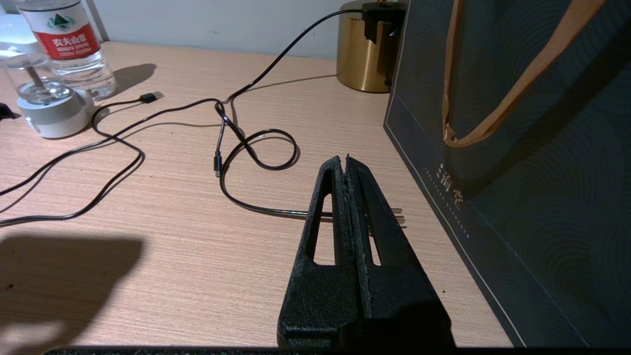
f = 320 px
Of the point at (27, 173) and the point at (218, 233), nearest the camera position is the point at (218, 233).
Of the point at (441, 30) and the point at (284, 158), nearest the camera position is the point at (441, 30).
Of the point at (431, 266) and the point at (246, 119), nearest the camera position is the point at (431, 266).
